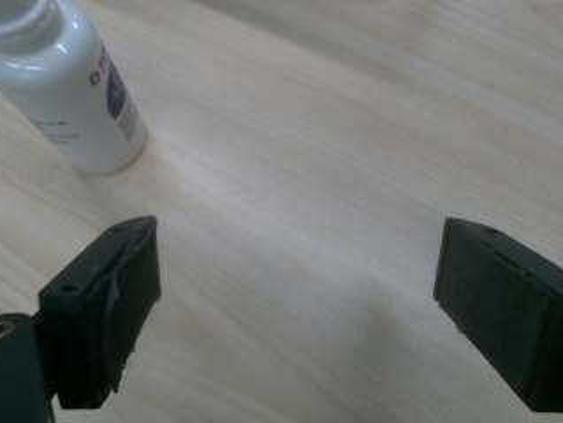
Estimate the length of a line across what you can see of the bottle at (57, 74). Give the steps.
Actual span ≈ 2.9 cm
Edges: (8, 100), (105, 50)
Span in pixels = sqrt((105 - 8)^2 + (100 - 50)^2) = 109 px
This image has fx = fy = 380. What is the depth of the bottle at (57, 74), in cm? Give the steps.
Depth = focal length * actual span / span in pixels = 380 * 2.9 / 109 = 10.1 cm
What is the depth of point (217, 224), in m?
0.14
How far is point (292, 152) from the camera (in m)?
0.15
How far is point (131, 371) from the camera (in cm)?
11.8
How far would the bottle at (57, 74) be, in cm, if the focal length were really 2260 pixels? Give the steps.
Depth = focal length * actual span / span in pixels = 2260 * 2.9 / 109 = 60.1 cm
